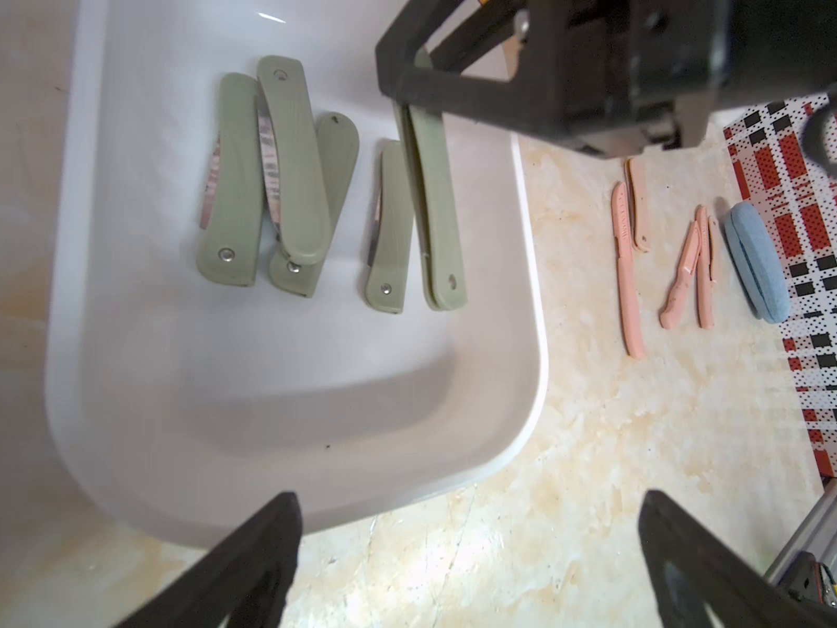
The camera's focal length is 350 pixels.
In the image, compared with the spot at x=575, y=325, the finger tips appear lower.
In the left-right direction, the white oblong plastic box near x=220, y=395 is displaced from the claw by 10.5 centimetres left.
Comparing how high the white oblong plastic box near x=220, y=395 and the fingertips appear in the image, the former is higher.
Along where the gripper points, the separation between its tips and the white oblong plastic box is 5.7 centimetres.
